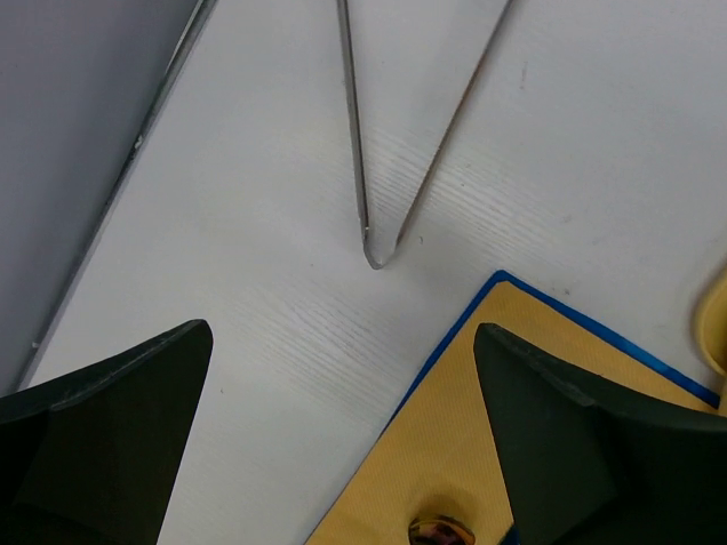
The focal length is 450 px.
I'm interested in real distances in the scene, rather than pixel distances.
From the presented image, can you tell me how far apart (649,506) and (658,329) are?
25.1 centimetres

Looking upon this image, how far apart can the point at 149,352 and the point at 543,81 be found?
0.857ft

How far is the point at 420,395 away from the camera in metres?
0.29

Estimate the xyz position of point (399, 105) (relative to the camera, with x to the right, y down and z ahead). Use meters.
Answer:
(0.022, -0.104, 0.280)

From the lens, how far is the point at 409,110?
279 millimetres

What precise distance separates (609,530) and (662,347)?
0.801ft

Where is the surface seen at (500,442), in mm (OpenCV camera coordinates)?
(38, 48, 124)

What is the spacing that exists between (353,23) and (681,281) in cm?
25.4

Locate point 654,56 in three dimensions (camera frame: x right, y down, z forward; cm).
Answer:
(16.7, -12.4, 25.8)

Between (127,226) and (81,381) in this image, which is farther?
(127,226)

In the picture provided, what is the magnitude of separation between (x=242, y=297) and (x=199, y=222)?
0.196 ft

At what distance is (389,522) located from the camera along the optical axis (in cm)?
30.5

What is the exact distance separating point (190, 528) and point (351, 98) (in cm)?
33.2

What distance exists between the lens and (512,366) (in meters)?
0.12

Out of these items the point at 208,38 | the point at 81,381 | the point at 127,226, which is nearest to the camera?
the point at 81,381

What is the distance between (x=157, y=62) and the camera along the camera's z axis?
29.8cm

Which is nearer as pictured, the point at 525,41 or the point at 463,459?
the point at 525,41

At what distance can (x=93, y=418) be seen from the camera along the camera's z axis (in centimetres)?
8.4

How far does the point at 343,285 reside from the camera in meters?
0.30

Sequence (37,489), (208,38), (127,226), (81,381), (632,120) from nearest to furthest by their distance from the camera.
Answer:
(37,489)
(81,381)
(632,120)
(208,38)
(127,226)

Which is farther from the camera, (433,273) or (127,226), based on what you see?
(127,226)

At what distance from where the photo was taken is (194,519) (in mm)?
329

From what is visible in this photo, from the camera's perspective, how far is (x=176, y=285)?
31.3cm
